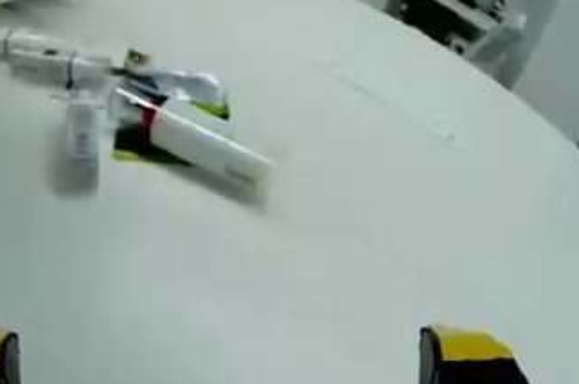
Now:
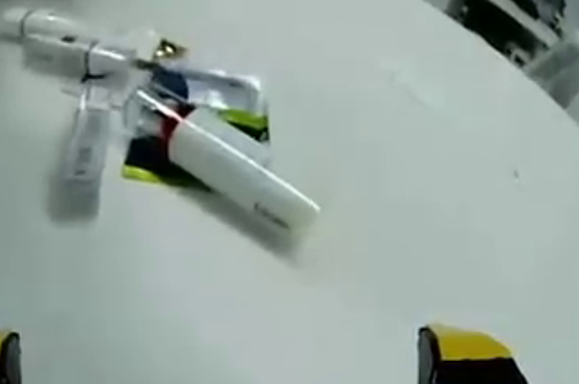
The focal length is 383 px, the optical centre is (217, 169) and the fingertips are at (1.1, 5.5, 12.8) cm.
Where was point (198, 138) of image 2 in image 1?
[173, 122]
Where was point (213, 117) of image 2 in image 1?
[183, 106]
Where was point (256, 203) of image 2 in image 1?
[226, 167]
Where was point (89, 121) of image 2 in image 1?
[81, 114]
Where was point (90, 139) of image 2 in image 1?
[85, 127]
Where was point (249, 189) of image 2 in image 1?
[219, 158]
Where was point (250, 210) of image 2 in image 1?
[222, 174]
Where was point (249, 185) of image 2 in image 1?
[218, 155]
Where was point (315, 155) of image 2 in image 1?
[274, 132]
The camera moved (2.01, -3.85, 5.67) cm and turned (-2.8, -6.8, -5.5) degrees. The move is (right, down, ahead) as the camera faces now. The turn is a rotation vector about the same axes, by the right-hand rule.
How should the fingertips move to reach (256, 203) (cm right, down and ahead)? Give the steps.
Same point in image 1: (226, 167)
Lens distortion: small
Corrected for the turn = (226, 167) rotated by (2.8, 6.8, 5.5) degrees = (273, 151)
Shift in y = 151 - 203 = -52 px
Pixels from centre = 151 - 169 = -18 px
Depth = (focal length · move down - pixels from centre · move ahead) / shift = (383 · (-3.85) - (-18) · 5.67) / (-52) = (-1474.55 - (-102.06)) / (-52) = -1372.49 / (-52) = 26.4 cm
Right of the camera = (x - centre x) · depth / focal length = (256 - 217) · 26.4 / 383 = 2.7 cm
Down from the camera = (y - centre y) · depth / focal length = (203 - 169) · 26.4 / 383 = 2.3 cm
From the fingertips = (right, down, depth) - fingertips = (2.7, 2.3, 26.4) - (1.1, 5.5, 12.8) = (1.6, -3.2, 13.6) cm
Would closing now pinch that exact spot? no
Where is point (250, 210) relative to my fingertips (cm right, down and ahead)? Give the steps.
Same point in image 1: (222, 174)
Lens distortion: small
Corrected for the turn = (222, 174) rotated by (2.8, 6.8, 5.5) degrees = (268, 158)
Shift in y = 158 - 210 = -52 px
Pixels from centre = 158 - 169 = -11 px
Depth = (focal length · move down - pixels from centre · move ahead) / shift = (383 · (-3.85) - (-11) · 5.67) / (-52) = (-1474.55 - (-62.37)) / (-52) = -1412.18 / (-52) = 27.2 cm
Right of the camera = (x - centre x) · depth / focal length = (250 - 217) · 27.2 / 383 = 2.3 cm
Down from the camera = (y - centre y) · depth / focal length = (210 - 169) · 27.2 / 383 = 2.9 cm
From the fingertips = (right, down, depth) - fingertips = (2.3, 2.9, 27.2) - (1.1, 5.5, 12.8) = (1.2, -2.6, 14.4) cm
Would closing now pinch that exact spot? no
